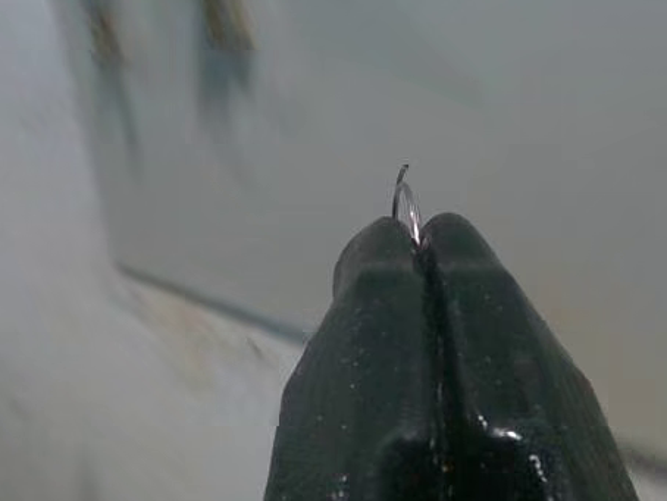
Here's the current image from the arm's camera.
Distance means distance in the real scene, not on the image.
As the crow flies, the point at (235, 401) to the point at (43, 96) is 155 millimetres.
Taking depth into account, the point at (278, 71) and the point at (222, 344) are 118 millimetres apart.
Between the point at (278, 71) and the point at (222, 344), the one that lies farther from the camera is the point at (222, 344).
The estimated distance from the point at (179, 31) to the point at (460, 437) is 161 millimetres.
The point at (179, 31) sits 183 millimetres from the camera.
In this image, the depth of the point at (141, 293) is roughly 268 millimetres.
